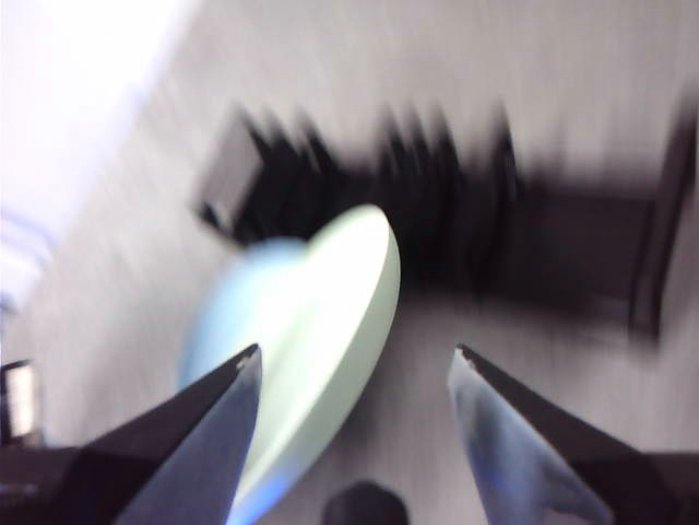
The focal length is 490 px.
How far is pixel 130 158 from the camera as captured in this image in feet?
2.625

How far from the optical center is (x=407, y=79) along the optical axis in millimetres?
543

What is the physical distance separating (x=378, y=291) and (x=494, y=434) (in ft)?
0.519

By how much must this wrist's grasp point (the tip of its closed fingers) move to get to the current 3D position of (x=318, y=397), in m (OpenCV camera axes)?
(-0.019, 0.040, 0.103)

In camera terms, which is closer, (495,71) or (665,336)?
(665,336)

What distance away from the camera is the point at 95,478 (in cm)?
6.0

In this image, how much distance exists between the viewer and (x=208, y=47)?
0.820m

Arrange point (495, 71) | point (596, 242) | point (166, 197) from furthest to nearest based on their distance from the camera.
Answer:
1. point (166, 197)
2. point (495, 71)
3. point (596, 242)

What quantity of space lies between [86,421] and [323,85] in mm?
486

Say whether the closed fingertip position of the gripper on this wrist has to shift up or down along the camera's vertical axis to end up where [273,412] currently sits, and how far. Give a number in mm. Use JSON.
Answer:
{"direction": "down", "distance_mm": 78}

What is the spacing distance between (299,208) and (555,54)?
278mm

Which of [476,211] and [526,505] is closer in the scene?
[526,505]

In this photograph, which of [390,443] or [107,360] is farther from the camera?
[107,360]

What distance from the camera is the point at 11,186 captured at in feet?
2.509

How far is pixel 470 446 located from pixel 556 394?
0.240 meters

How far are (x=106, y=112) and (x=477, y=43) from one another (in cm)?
64.3

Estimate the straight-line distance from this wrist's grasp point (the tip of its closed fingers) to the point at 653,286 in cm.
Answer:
19.2

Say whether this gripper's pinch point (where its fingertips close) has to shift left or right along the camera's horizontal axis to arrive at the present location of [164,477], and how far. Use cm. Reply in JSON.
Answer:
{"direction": "left", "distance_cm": 3.0}

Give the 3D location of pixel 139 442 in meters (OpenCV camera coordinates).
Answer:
(-0.036, 0.030, 0.081)

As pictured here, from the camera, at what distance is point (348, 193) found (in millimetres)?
498

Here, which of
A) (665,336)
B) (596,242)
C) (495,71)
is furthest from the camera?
(495,71)

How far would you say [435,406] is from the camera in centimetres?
36.7

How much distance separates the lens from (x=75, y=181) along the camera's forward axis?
0.825 metres

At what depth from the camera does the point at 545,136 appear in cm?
42.1

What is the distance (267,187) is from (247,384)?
1.151ft

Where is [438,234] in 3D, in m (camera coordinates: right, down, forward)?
(0.066, -0.022, 0.401)

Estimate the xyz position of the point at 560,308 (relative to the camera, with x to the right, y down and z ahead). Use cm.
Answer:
(13.7, 3.3, 33.5)
